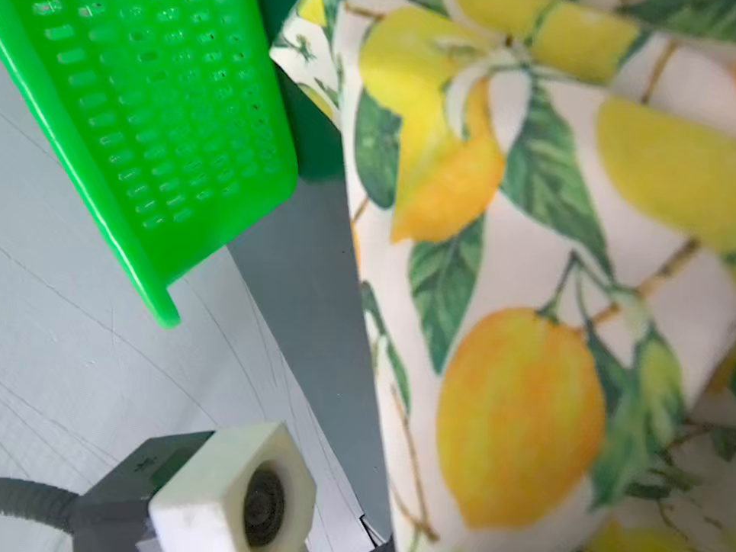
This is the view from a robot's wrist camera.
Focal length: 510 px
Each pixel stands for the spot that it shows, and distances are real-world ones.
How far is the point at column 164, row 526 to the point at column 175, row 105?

158 millimetres

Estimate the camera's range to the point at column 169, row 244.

244 millimetres

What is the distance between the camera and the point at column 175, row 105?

226 millimetres

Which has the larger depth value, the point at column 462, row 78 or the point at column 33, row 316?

the point at column 33, row 316

